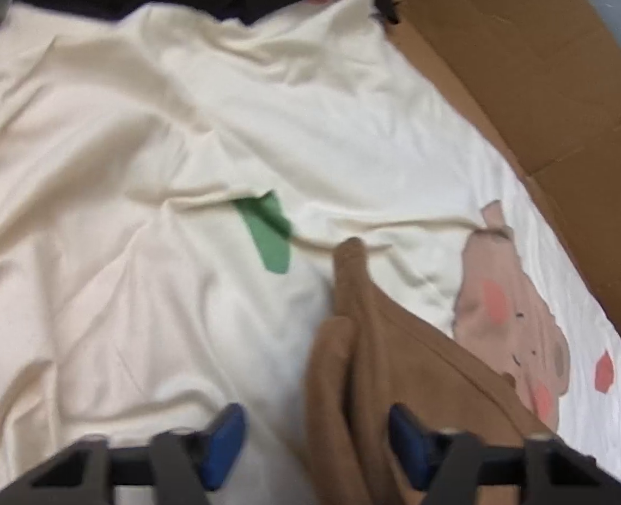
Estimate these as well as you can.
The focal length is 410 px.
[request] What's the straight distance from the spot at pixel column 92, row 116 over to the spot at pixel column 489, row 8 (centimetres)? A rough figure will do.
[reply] 49 cm
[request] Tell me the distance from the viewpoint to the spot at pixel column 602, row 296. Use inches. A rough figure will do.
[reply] Roughly 20 in.
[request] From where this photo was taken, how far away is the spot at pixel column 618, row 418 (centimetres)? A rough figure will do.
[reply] Close to 40 cm.
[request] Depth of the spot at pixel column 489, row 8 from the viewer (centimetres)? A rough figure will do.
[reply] Depth: 41 cm.
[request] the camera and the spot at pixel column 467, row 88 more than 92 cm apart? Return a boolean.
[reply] false
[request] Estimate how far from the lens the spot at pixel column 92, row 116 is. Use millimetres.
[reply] Roughly 147 mm.
